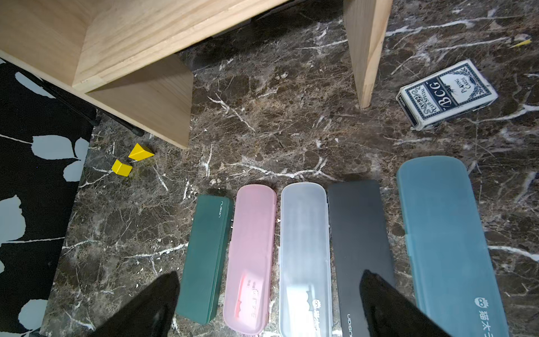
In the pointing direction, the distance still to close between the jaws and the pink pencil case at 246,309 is 11.4 cm.
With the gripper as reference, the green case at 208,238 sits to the left.
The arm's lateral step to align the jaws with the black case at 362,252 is 12.6 cm to the right.
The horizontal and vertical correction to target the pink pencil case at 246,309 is 3.4 cm to the left and 22.4 cm down.
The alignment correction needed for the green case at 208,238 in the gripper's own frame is 10.8 cm to the left and 16.4 cm down.
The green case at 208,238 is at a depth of 34.4 cm.
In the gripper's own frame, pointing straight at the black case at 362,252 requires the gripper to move down.
